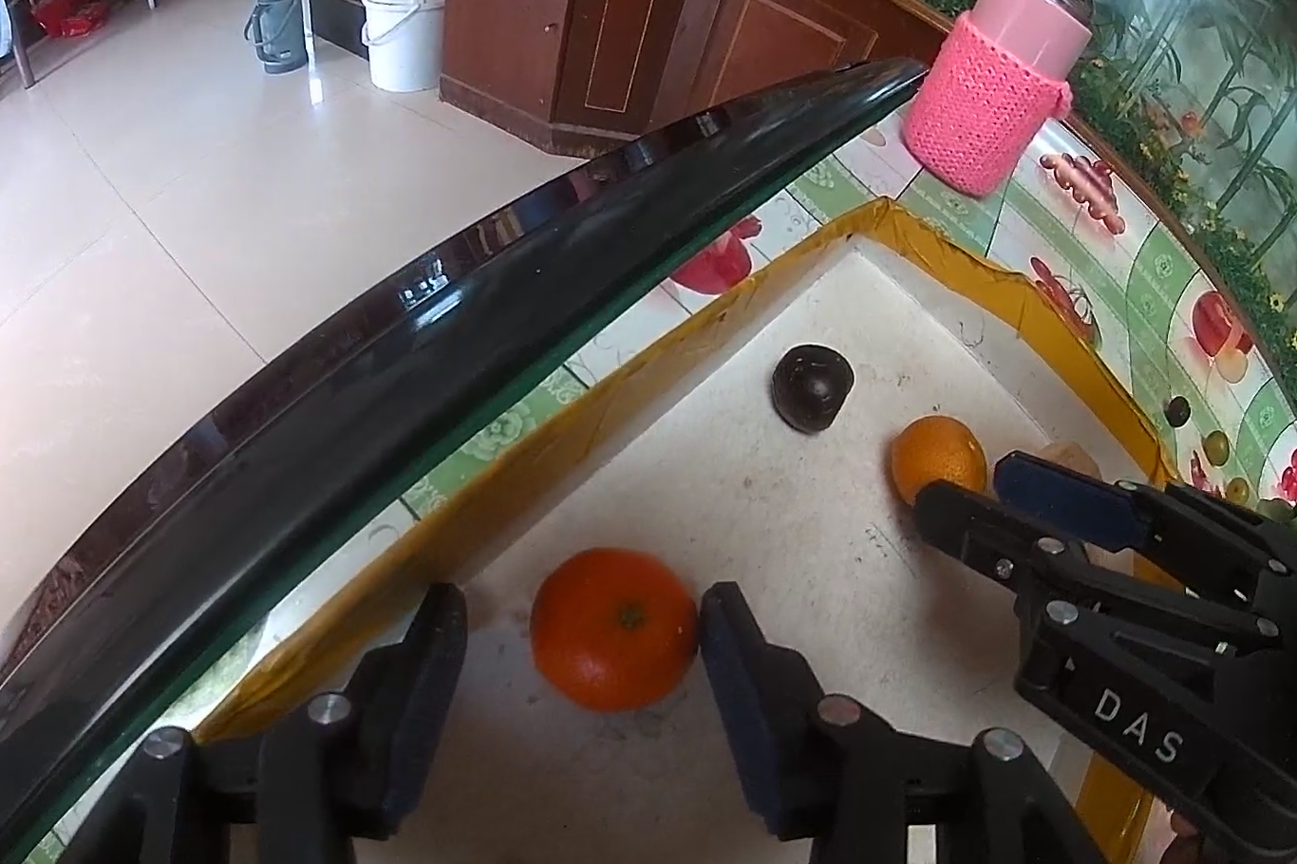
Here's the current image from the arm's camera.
Prompt: Does the orange @ (613, 620) stretch wider than 17 mm? Reply YES or NO.
Response: YES

Prompt: Depth comparison between the dark round fruit @ (808, 388) and the orange @ (613, 620): which is farther?
Response: The dark round fruit

Prompt: Find the real distance, not the image one, between the dark round fruit @ (808, 388) and the orange @ (613, 620).
Response: 90 mm

